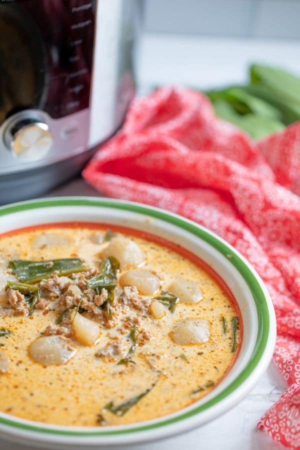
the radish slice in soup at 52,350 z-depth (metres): 0.535
